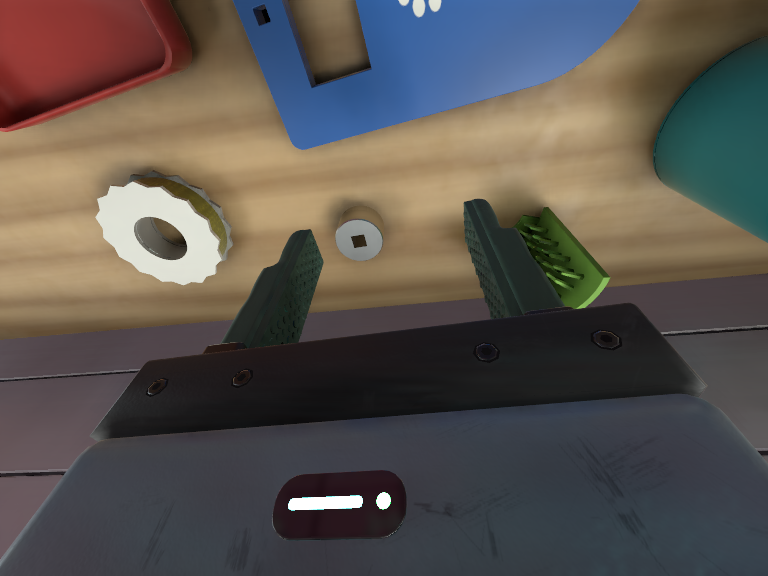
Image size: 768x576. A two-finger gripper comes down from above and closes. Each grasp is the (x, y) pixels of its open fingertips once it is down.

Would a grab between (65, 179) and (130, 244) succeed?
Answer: No

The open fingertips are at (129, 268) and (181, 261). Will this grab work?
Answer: No

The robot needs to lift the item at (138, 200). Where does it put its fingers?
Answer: [[114, 157], [171, 229]]

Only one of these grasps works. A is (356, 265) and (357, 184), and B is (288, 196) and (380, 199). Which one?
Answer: A

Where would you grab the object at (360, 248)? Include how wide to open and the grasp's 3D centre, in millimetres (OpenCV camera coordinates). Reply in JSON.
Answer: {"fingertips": [[325, 221], [395, 235]], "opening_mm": 61, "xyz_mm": [-20, -52, 272]}

